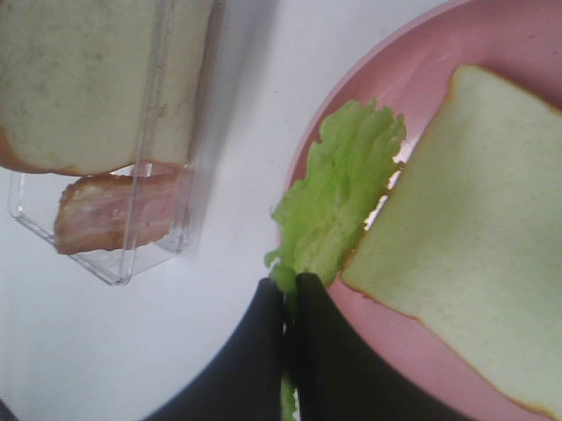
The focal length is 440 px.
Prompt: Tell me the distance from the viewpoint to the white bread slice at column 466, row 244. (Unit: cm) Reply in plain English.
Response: The white bread slice at column 466, row 244 is at a depth of 17.0 centimetres.

